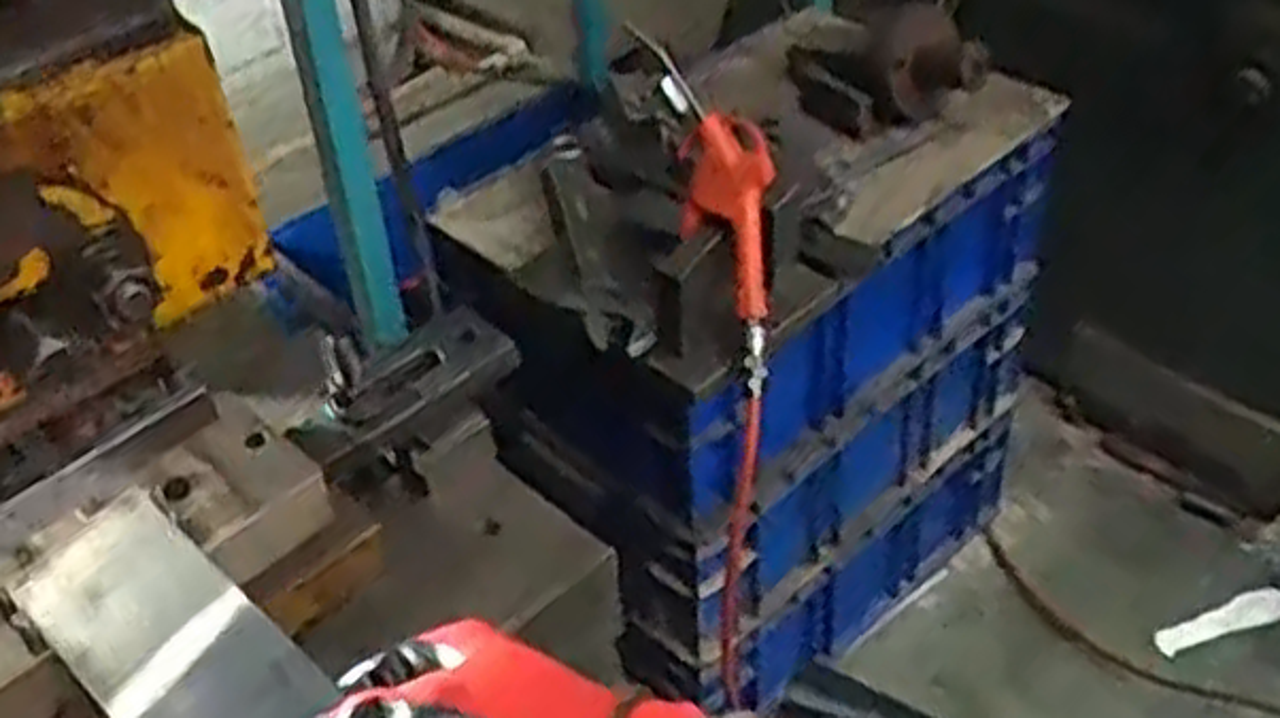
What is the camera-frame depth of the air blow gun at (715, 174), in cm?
99.6
